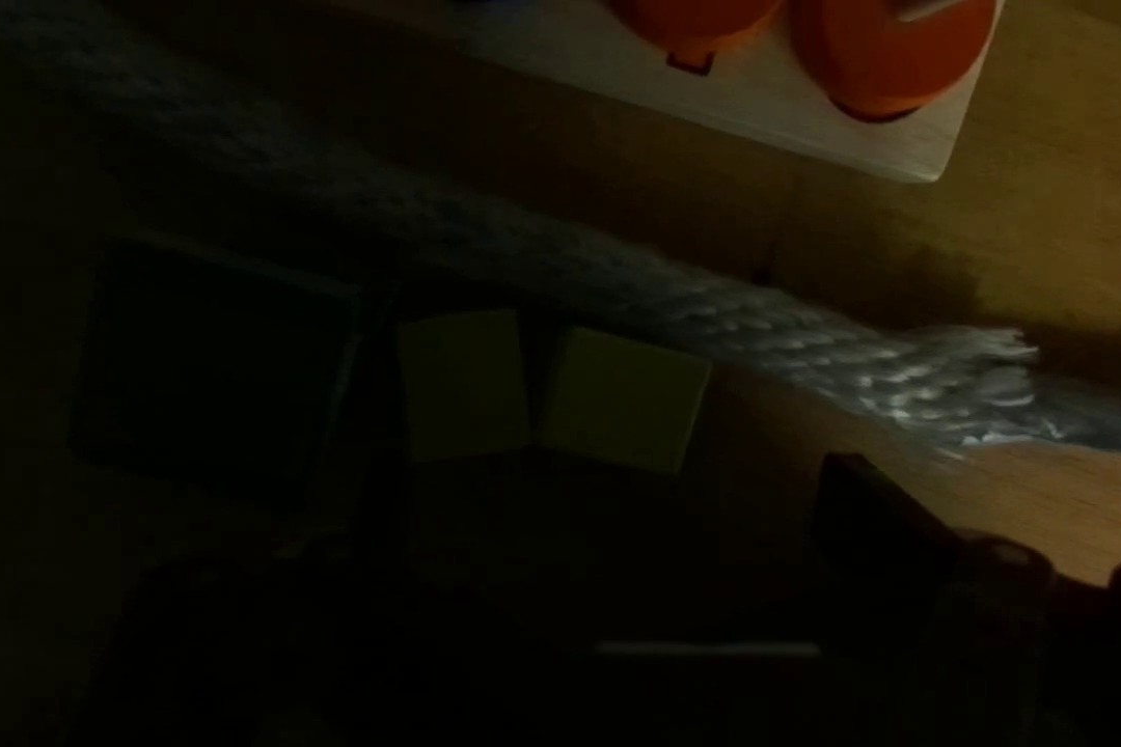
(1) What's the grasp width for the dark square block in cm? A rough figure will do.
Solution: Approximately 4 cm.
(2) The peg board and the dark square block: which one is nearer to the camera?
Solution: The dark square block.
